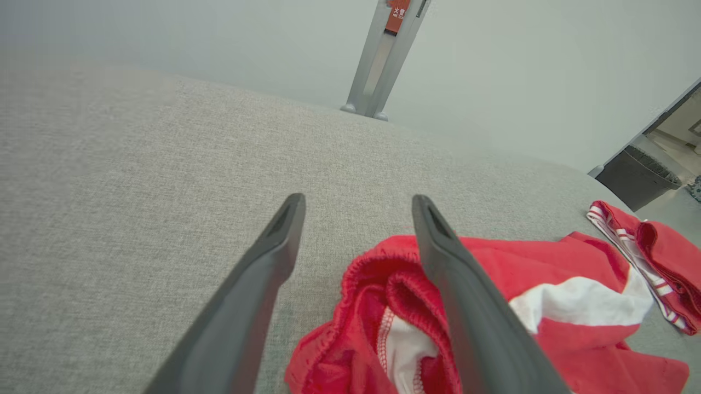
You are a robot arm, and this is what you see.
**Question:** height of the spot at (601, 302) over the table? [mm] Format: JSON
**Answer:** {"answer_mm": 47}

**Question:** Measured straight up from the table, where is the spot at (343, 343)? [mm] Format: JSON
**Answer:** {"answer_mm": 26}

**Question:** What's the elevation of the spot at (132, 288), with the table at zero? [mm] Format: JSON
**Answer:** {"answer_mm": 0}

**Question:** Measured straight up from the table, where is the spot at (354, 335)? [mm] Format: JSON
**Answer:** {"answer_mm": 28}

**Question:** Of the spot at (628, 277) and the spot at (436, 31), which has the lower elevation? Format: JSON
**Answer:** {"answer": "spot at (628, 277)"}

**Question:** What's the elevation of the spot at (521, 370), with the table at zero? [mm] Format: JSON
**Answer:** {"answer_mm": 115}

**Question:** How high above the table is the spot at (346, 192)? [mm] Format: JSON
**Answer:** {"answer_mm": 0}

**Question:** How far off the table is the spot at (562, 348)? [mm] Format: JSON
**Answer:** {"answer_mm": 35}

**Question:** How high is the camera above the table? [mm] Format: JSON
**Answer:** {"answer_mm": 162}

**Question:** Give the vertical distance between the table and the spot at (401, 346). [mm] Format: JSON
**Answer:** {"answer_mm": 18}

